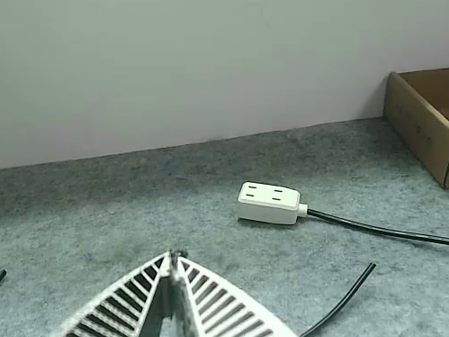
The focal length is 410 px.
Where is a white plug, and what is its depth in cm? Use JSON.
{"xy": [264, 203], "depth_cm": 32.9}
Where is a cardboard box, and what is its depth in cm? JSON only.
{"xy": [408, 96], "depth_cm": 39.8}
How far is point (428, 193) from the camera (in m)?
0.344
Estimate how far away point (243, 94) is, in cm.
44.3
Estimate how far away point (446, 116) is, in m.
0.439
